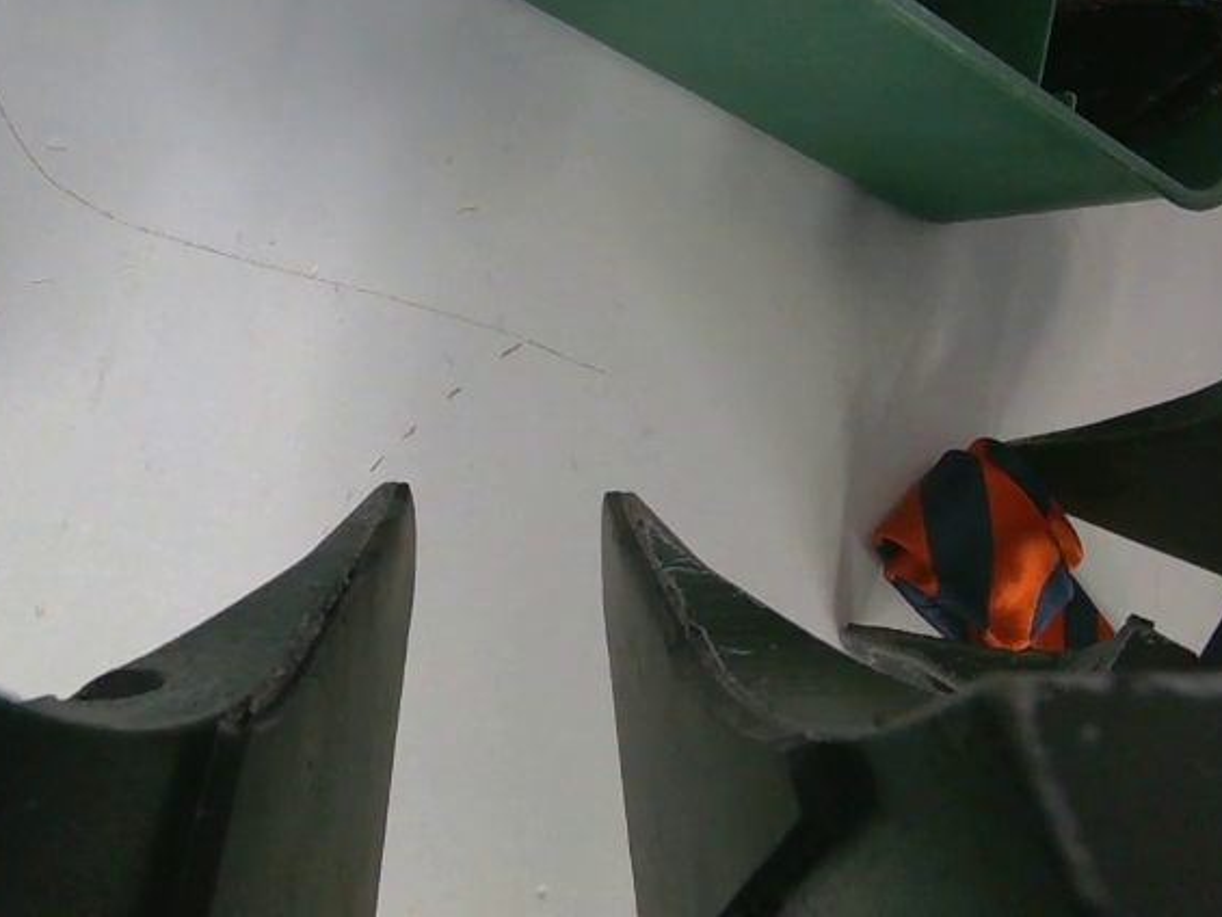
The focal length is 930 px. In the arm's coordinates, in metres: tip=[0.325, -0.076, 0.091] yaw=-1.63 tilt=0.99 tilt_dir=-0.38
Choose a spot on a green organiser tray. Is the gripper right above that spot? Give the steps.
Green organiser tray: at (835, 3)
Where the gripper would land: (355, 483)
Gap right in the image ≈ 0.082 m
Gap up in the image ≈ 0.103 m
Image right, in the arm's axes = (cos(yaw), sin(yaw)) = (cos(-1.63), sin(-1.63)) = (-0.059, -0.998)
Image up, in the arm's axes = (-sin(yaw), cos(yaw)) = (0.998, -0.059)
Move = gap right · image right + gap up · image up = 0.082 · (-0.059, -0.998) + 0.103 · (0.998, -0.059) = (0.098, -0.088) m
Goal = tip + move = (0.325, -0.076) + (0.098, -0.088) = (0.423, -0.164) m
Distance to move = √(0.098² + (-0.088)²) = 0.132 m
Lined up (within 0.02 m)? 0.132 ≥ 0.02, so no
